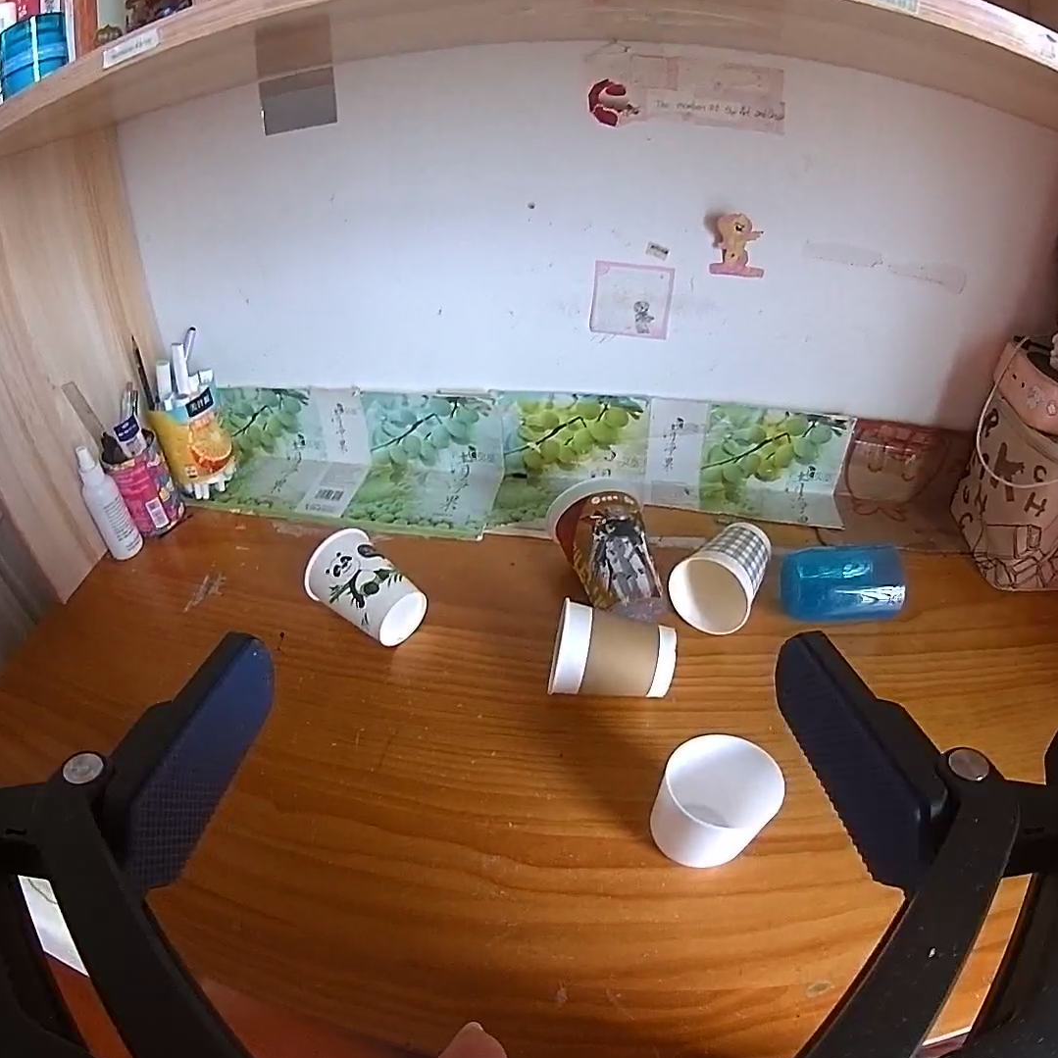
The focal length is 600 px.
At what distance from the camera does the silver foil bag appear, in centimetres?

No silver foil bag visible

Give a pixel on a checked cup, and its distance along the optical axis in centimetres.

[719, 576], 46.4 cm

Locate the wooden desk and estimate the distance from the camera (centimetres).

[437, 839], 34.0 cm

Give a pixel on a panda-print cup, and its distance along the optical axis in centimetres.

[366, 586], 46.3 cm

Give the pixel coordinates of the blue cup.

[842, 581]

